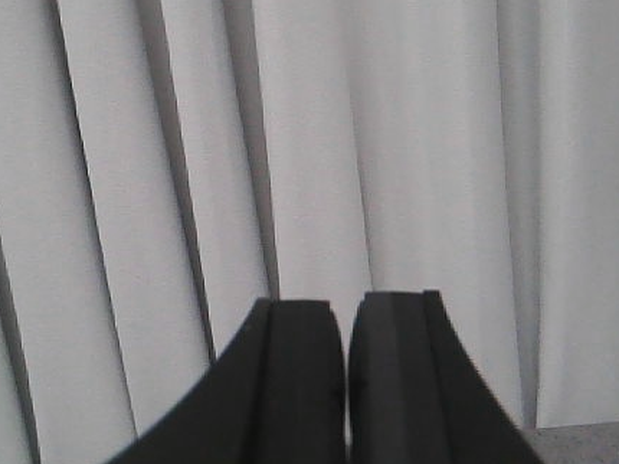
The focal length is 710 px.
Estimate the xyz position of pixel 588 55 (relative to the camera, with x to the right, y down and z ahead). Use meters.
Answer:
(0.242, -0.153, 0.600)

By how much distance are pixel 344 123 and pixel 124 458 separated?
0.573 m

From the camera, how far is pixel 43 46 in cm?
60.9

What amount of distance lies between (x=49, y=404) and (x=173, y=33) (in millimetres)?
365

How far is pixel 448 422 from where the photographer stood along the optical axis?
0.082m

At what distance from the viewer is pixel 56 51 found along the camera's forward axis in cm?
61.4

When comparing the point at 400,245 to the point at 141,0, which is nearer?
the point at 141,0

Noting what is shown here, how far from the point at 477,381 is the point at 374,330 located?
1.6cm

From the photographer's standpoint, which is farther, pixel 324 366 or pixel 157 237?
pixel 157 237

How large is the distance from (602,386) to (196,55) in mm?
492

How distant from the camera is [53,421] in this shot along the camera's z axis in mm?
707

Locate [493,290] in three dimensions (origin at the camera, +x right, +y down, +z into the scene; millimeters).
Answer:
(173, 55, 669)

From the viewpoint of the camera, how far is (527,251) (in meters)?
0.672

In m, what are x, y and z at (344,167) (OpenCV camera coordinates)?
(0.032, -0.058, 0.642)

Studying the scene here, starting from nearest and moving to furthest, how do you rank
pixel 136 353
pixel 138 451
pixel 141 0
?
pixel 138 451 < pixel 141 0 < pixel 136 353

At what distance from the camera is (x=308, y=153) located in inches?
24.79

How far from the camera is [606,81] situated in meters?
0.618

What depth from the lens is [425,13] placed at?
609mm

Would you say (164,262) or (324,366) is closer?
(324,366)

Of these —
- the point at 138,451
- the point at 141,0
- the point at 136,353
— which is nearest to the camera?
the point at 138,451

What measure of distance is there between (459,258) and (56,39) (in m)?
0.408

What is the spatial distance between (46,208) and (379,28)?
336 millimetres

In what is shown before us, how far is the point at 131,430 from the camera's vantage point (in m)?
0.712
